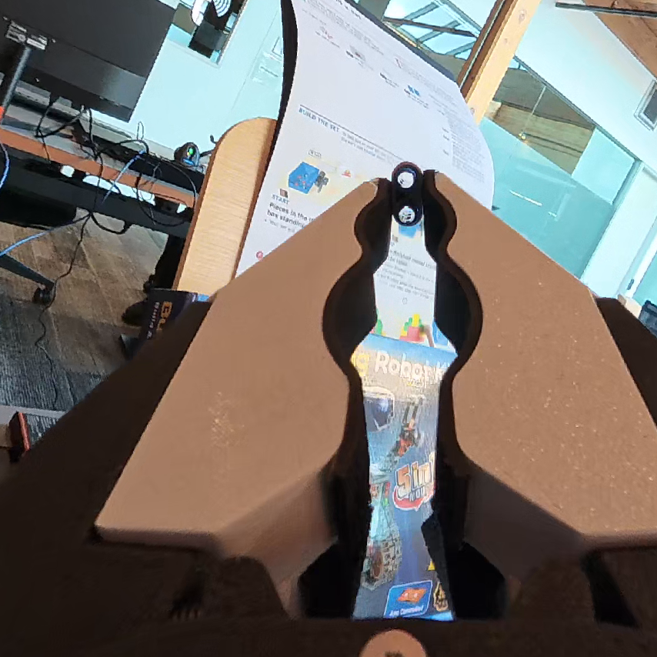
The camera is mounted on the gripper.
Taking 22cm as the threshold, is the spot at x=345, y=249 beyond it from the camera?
no

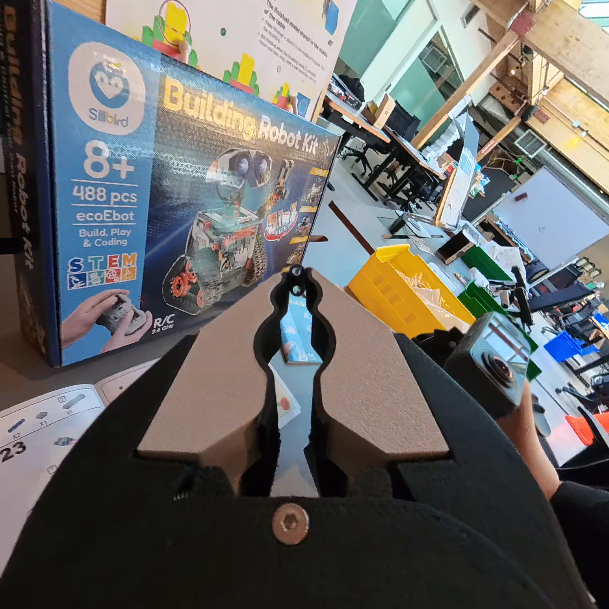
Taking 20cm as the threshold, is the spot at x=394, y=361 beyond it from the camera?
no

